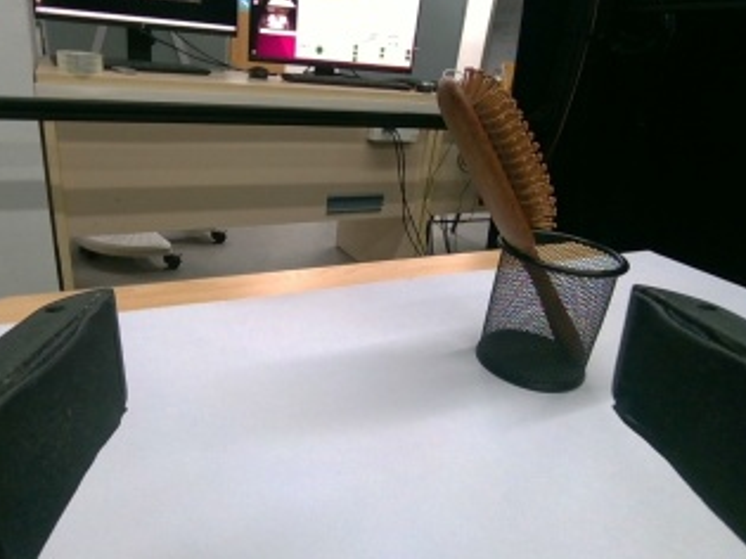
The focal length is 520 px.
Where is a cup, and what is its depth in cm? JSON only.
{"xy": [550, 292], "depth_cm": 34.9}
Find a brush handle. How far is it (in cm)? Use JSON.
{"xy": [465, 124], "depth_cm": 31.5}
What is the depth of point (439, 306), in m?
0.497
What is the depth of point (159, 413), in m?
0.322
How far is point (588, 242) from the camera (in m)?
0.398
